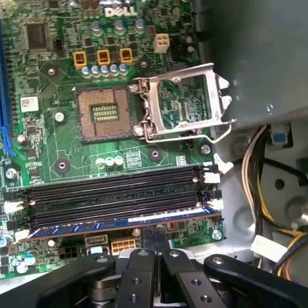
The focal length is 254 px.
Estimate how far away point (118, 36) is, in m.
0.208
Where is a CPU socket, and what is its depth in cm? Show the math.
Location: (103, 115)
Edge pixels: (102, 89), (106, 139)
Size in the image = √((106 - 102)² + (139 - 89)²) = 50 px
Real size ≈ 4.0 cm
Depth = focal length × real size / size in the image = 254 × 4.0 / 50 = 20.3 cm
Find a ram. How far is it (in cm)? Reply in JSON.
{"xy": [90, 226], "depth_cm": 18.4}
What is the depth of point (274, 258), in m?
0.187
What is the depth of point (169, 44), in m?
0.213
